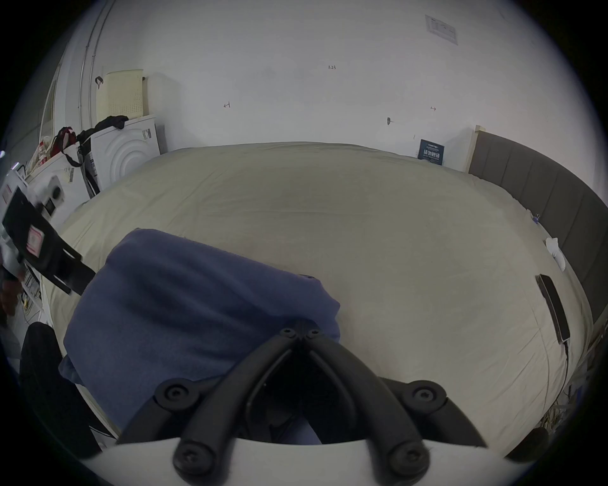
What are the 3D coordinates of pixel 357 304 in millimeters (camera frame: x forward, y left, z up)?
(149, -47, -54)

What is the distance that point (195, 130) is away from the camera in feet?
3.18

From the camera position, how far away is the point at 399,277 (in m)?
0.17

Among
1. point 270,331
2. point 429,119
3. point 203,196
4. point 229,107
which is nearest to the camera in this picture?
point 270,331

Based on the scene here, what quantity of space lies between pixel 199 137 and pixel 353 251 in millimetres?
1371

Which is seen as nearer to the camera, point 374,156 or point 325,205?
point 325,205

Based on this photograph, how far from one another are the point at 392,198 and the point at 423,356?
0.28 metres

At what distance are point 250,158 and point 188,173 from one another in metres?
0.20

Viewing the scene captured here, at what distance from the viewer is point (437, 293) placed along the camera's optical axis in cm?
15.3

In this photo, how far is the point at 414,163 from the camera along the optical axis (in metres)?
0.64

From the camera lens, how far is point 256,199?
11.24 inches

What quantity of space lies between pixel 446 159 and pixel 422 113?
0.33m

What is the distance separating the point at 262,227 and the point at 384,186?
0.29 metres

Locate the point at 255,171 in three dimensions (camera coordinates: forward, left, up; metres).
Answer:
(0.401, 0.117, 0.172)

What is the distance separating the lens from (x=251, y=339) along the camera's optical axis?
11.5 cm

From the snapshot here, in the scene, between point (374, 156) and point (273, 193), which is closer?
point (273, 193)

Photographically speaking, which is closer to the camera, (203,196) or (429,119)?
(203,196)

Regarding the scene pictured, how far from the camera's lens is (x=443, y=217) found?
0.890ft

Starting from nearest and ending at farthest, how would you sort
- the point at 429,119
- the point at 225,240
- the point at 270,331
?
the point at 270,331, the point at 225,240, the point at 429,119

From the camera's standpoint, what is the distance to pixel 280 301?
11.1 cm

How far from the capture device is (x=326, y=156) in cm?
56.3

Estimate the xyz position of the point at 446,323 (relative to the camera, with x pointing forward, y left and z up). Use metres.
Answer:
(0.127, -0.137, -0.078)

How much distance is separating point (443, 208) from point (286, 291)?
37.5 centimetres
